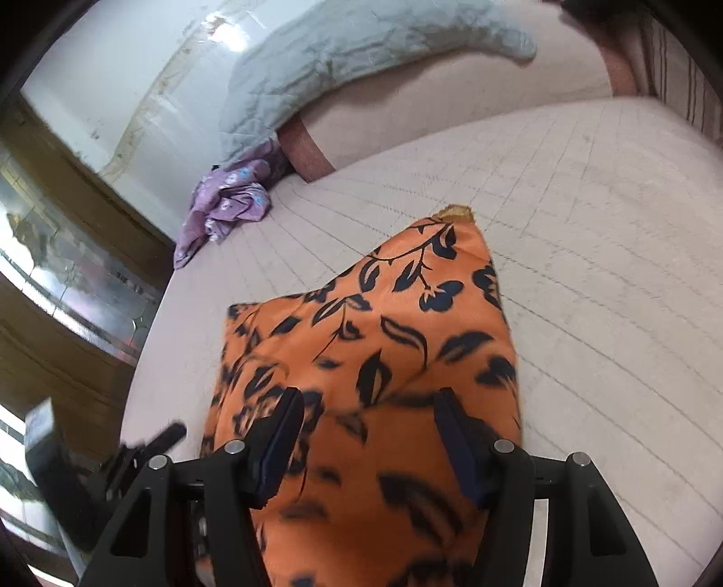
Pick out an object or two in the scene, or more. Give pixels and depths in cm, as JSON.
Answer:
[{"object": "orange cloth", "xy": [374, 361], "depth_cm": 15.8}]

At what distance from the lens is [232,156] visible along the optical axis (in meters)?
0.448

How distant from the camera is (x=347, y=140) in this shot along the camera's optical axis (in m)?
0.448

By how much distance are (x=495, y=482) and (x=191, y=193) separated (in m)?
1.294

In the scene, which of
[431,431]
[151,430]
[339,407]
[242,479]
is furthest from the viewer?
[151,430]

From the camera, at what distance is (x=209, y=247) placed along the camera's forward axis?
605 mm

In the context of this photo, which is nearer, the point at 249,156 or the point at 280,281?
the point at 280,281

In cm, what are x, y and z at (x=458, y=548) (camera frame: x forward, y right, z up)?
(8.5, 4.1, -10.1)

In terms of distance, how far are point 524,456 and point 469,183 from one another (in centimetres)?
28.9

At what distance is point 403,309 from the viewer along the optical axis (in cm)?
16.7

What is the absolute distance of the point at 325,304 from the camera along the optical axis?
197mm

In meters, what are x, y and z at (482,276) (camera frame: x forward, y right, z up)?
(0.155, 0.069, 0.025)

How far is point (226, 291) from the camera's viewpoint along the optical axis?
1.392 ft

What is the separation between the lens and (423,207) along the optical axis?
285 mm

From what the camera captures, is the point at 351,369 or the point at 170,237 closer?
the point at 351,369

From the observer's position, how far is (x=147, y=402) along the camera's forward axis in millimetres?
402

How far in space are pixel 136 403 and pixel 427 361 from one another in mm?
646

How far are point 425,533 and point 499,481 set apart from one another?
0.058m
